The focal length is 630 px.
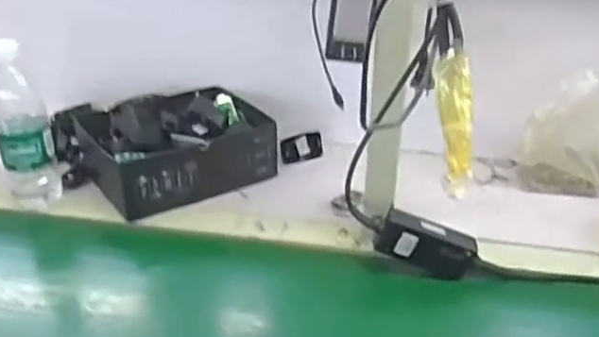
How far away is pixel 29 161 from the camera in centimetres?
83.6

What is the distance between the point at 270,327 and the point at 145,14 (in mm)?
584

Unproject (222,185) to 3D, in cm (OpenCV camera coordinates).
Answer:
(-11.0, 2.4, 89.8)

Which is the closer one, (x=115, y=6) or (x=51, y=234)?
(x=51, y=234)

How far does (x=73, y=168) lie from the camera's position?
3.080ft

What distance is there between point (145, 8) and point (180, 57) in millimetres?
103

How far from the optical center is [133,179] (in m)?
0.818

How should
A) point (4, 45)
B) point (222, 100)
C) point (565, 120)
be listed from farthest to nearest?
point (222, 100) > point (565, 120) > point (4, 45)

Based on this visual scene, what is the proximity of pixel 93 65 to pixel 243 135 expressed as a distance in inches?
16.60

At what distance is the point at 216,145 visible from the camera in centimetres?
87.5

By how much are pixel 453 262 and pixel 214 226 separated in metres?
0.316

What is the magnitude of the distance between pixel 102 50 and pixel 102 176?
368 millimetres

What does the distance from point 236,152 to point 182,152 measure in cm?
8.5

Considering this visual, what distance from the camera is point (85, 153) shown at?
2.966 ft

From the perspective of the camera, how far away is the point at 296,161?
1.011 metres

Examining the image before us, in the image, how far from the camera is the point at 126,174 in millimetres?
814

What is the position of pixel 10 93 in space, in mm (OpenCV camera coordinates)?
(-367, -95, 803)

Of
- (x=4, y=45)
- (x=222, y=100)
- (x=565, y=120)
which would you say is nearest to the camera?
(x=4, y=45)

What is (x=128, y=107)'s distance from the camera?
91.6 cm

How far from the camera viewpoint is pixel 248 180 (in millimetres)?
922

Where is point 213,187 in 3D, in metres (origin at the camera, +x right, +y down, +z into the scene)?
(-0.121, 0.027, 0.889)

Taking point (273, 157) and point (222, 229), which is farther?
point (273, 157)

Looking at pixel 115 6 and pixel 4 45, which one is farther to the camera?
pixel 115 6
